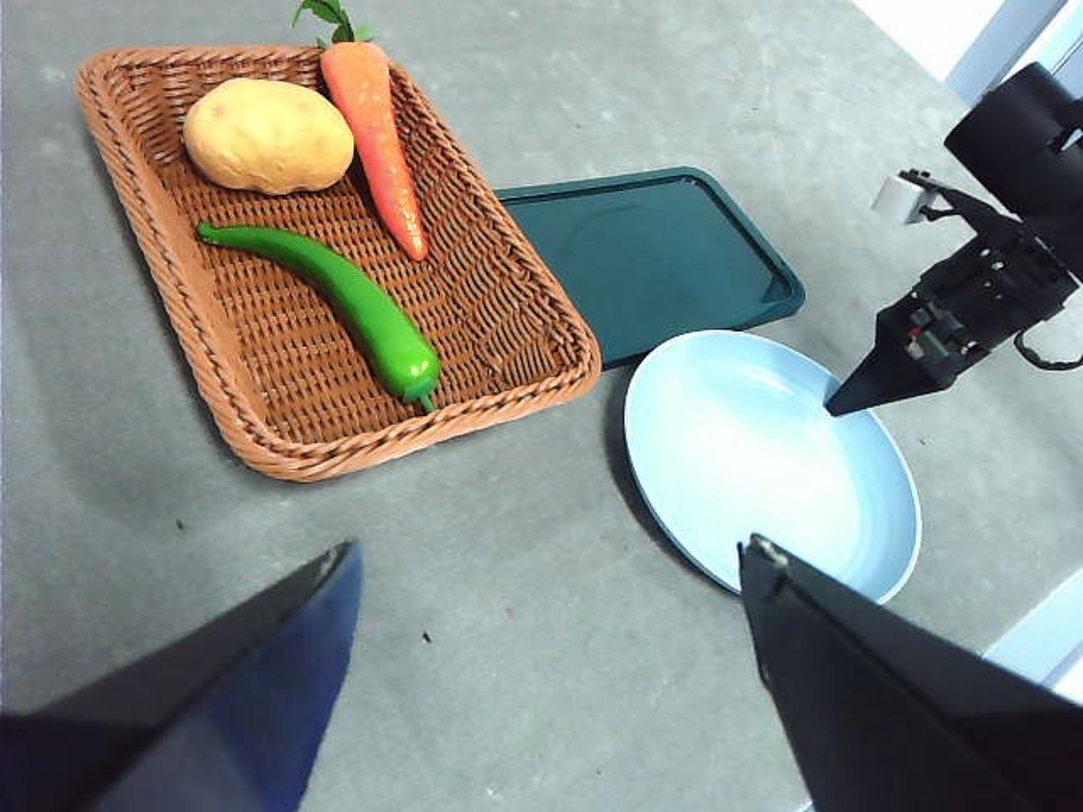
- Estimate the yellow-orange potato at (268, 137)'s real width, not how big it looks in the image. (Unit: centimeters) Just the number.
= 6.2
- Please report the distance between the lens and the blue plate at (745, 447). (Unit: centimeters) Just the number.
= 48.9
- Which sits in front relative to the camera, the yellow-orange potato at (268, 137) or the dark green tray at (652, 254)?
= yellow-orange potato
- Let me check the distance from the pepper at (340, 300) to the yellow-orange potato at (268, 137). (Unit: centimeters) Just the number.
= 10.2
